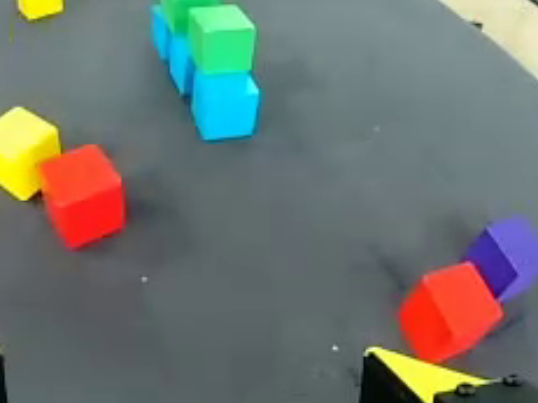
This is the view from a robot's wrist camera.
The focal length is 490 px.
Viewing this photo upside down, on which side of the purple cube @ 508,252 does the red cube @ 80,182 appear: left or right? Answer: Right
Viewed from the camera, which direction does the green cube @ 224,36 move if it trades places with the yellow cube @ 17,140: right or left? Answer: Left
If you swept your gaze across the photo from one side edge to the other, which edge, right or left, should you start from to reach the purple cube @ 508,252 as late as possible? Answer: Left
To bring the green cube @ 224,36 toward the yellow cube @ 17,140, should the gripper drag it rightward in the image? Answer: No
